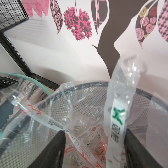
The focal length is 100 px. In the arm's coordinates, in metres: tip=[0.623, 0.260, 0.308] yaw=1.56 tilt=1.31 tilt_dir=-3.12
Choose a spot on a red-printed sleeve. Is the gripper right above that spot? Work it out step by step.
Red-printed sleeve: at (41, 114)
Where the gripper would land: (101, 163)
Gap right in the image ~ -0.073 m
Gap up in the image ~ 0.031 m
Image right, in the arm's axes = (cos(yaw), sin(yaw)) = (cos(1.56), sin(1.56)) = (0.011, 1.000)
Image up, in the arm's axes = (-sin(yaw), cos(yaw)) = (-1.000, 0.011)
Move = gap right * image right + gap up * image up = -0.073 * (0.011, 1.000) + 0.031 * (-1.000, 0.011) = (-0.032, -0.073) m
Goal = tip + move = (0.623, 0.260) + (-0.032, -0.073) = (0.591, 0.187) m
Distance to move = sqrt((-0.032)**2 + (-0.073)**2) = 0.080 m
Lined up (within 0.02 m)? 0.080 >= 0.02, so no
